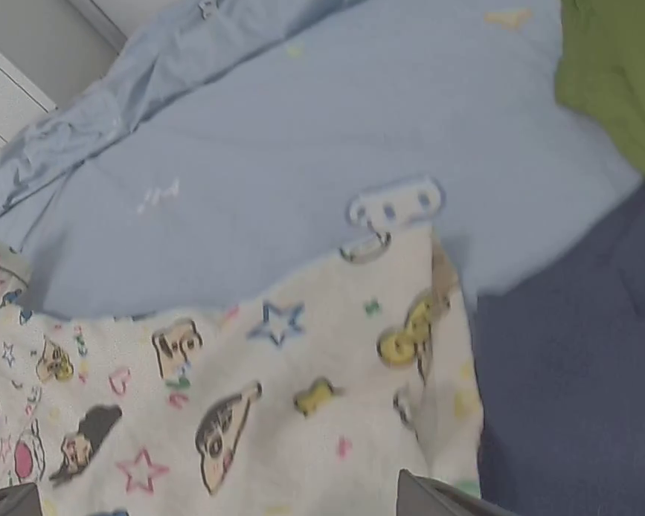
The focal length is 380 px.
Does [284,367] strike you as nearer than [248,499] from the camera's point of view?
No

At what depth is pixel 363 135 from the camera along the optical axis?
260 millimetres

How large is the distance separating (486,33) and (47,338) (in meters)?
0.43

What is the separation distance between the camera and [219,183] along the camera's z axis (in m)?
0.30

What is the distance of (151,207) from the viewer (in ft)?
1.10

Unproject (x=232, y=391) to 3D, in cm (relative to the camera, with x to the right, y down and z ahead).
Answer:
(-3.8, 5.9, 16.1)

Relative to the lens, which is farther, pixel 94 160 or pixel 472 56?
pixel 94 160

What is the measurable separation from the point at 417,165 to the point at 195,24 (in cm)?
45.4

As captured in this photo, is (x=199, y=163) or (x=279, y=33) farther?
(x=279, y=33)

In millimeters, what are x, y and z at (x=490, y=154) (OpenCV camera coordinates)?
(92, -55, 208)

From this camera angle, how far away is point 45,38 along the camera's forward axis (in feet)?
3.40

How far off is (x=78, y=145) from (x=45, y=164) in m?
0.13

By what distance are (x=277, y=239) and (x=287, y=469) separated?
0.14 m

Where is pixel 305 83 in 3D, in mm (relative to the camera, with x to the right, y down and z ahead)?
(-10, -158, 343)

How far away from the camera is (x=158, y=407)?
0.547 ft

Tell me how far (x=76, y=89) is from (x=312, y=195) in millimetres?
1350

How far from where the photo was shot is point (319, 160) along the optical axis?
26.4cm

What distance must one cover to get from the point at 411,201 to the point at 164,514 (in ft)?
0.65

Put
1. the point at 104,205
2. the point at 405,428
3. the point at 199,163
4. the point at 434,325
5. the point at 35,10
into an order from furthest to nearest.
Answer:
1. the point at 35,10
2. the point at 104,205
3. the point at 199,163
4. the point at 434,325
5. the point at 405,428

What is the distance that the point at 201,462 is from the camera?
0.487 ft

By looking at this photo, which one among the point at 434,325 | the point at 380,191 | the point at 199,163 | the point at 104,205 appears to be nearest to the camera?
the point at 434,325

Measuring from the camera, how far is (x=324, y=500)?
11.7cm

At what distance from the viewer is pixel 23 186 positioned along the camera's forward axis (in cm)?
64.7
